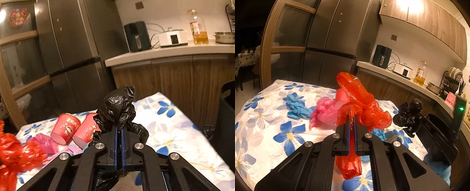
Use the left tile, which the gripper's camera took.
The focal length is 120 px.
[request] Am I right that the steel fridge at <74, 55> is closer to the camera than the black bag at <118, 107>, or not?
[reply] Nope
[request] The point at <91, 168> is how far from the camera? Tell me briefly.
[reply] Estimated at 5.8 cm.
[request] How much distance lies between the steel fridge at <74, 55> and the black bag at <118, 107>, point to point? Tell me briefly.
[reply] roughly 83.9 cm
